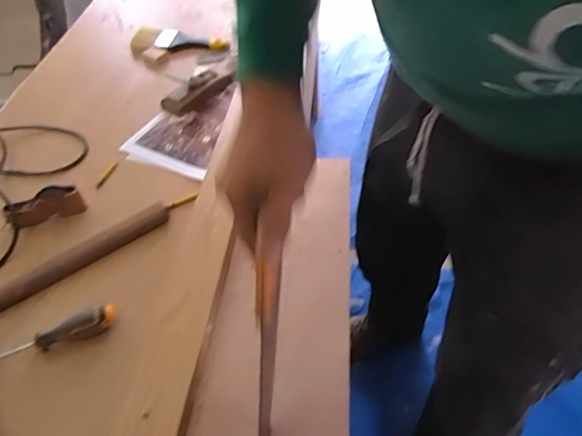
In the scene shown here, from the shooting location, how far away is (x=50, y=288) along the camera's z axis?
0.63 meters

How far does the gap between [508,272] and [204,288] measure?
364mm

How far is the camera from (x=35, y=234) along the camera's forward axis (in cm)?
68.9

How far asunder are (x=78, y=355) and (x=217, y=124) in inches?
18.65

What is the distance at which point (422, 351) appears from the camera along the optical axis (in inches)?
47.14

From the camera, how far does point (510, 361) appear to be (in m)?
0.51

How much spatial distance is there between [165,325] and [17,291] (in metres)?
0.23

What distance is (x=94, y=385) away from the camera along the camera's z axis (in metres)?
0.53

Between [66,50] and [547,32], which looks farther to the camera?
[66,50]

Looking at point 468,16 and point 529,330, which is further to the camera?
point 529,330

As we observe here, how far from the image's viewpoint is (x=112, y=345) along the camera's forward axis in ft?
1.83

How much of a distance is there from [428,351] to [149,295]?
2.785 feet

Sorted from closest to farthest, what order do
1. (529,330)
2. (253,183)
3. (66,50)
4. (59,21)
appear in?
(253,183) < (529,330) < (66,50) < (59,21)

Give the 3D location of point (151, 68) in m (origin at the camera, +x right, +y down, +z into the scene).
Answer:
(-0.308, -0.330, 1.002)

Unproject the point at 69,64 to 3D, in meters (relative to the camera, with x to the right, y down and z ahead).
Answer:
(-0.498, -0.347, 1.023)

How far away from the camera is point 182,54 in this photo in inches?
40.51

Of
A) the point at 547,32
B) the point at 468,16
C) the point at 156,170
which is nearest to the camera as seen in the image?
the point at 547,32

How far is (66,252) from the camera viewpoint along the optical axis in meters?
0.65

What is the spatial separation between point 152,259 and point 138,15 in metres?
0.82

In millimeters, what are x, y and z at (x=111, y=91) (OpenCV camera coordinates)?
(-374, -265, 948)

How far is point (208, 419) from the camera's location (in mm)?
486

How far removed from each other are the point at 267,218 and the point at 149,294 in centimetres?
29.9

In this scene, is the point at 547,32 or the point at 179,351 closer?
the point at 547,32
